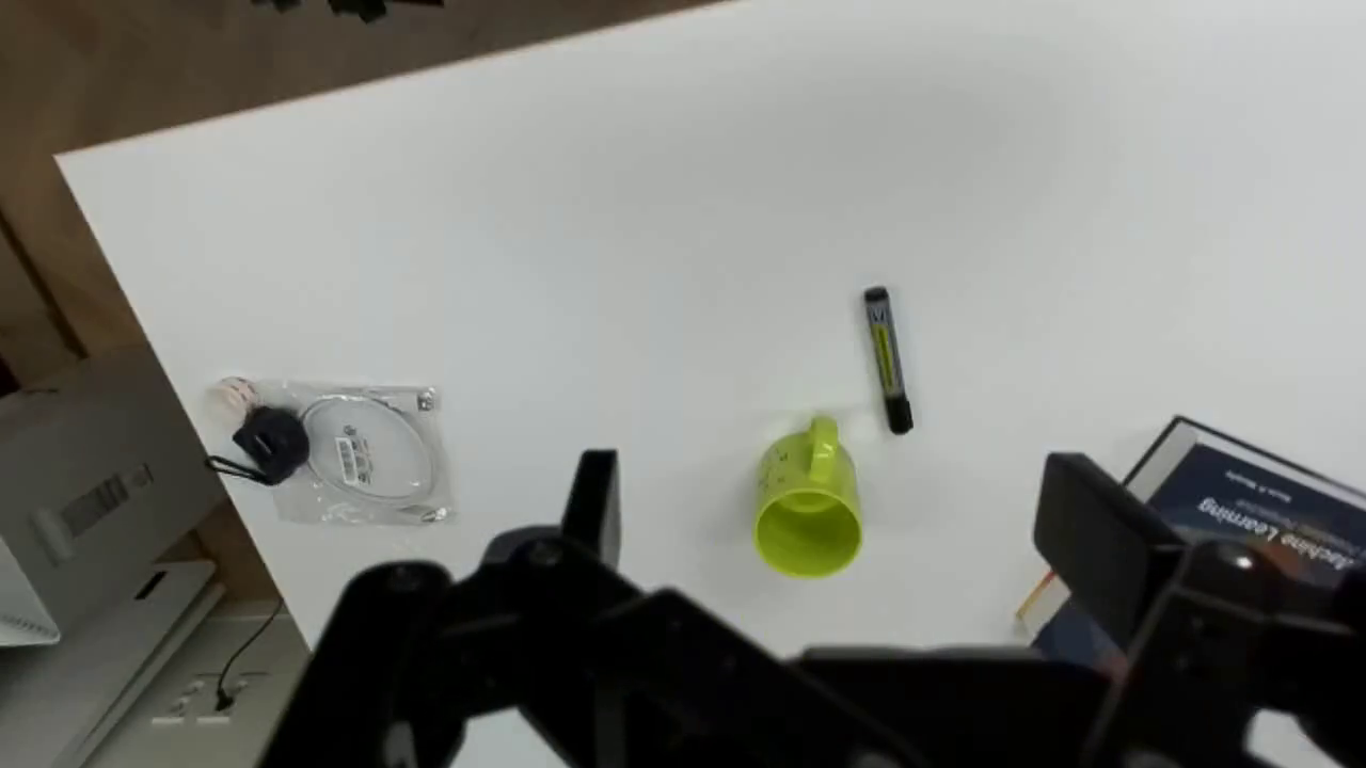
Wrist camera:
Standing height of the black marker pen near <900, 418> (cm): 2
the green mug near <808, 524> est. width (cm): 8
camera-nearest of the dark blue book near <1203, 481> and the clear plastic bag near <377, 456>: dark blue book
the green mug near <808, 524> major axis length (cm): 12
